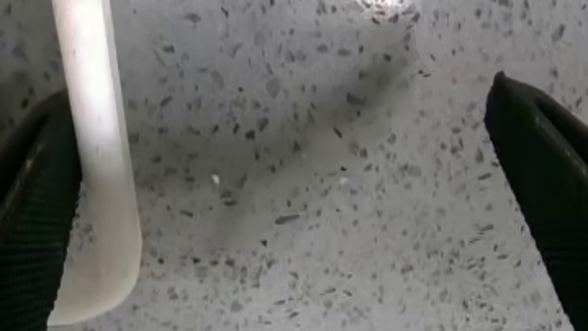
Could you estimate how far the spot at (341, 120) is from the camera?
(A) 6.4 inches (B) 11.0 inches
A
Q: distance between the spot at (395, 95) and the spot at (498, 48)?
(A) 1.3 inches (B) 2.0 inches (C) 0.9 inches
A
i need the depth for the spot at (146, 287)
(A) 7.0 inches (B) 4.7 inches
A
Camera-to-spot at (395, 95) range?
(A) 6.3 inches (B) 11.8 inches (C) 41.3 inches (D) 22.1 inches
A
Measure how far the spot at (146, 287) and the spot at (341, 120) are from each other.
(A) 2.3 inches (B) 3.4 inches
B
